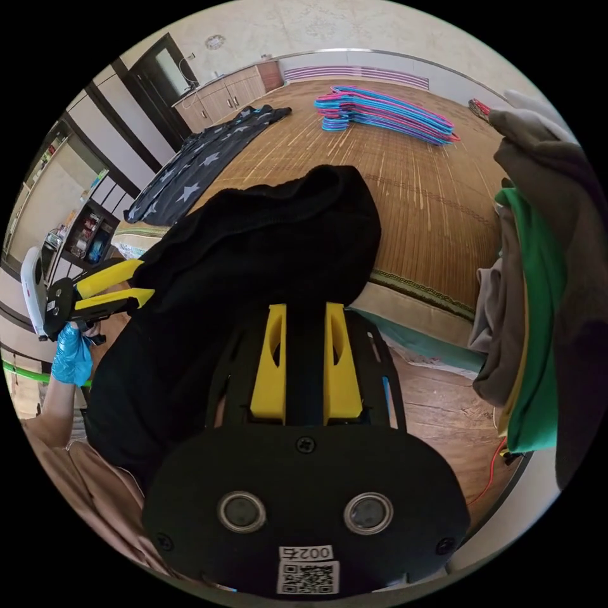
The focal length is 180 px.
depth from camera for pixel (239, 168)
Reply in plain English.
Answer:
Pixel (239, 168) lies at roughly 298 mm from the camera.
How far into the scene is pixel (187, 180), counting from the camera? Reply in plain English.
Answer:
Pixel (187, 180) has a depth from the camera of 339 mm.
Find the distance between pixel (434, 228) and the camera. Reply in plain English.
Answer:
The camera sees pixel (434, 228) at a depth of 191 mm.
